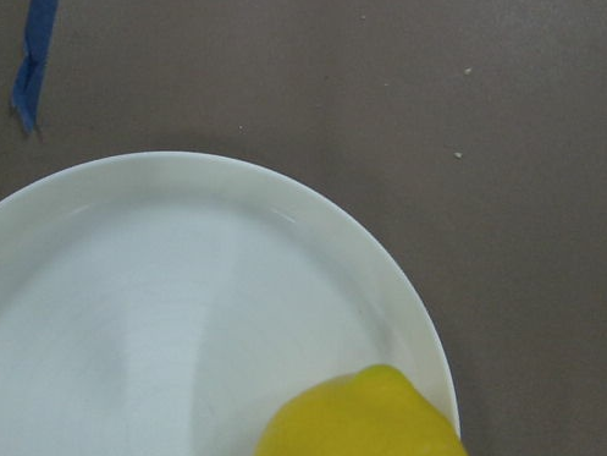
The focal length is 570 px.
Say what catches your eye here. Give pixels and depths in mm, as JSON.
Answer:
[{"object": "plate", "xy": [149, 301], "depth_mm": 193}, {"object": "lemon", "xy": [360, 439], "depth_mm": 161}]

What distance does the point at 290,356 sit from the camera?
194 millimetres

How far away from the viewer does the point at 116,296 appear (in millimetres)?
193

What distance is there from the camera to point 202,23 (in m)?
0.205

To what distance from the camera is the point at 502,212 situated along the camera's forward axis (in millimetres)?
203

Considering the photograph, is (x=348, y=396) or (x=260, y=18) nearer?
(x=348, y=396)

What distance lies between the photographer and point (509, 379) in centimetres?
19.8

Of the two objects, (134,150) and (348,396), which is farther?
(134,150)

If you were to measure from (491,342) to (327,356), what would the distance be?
2.26 inches

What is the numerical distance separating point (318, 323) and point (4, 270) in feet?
0.343

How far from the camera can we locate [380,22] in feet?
0.682

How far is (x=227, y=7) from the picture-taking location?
20.6 cm

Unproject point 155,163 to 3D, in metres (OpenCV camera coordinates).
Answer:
(-0.048, -0.021, 0.185)

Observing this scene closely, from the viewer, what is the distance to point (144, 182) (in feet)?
0.615

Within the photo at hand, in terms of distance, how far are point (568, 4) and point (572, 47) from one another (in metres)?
0.017

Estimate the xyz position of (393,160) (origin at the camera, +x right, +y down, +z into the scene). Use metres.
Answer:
(0.033, -0.024, 0.203)

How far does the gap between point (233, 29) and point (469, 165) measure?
0.099m
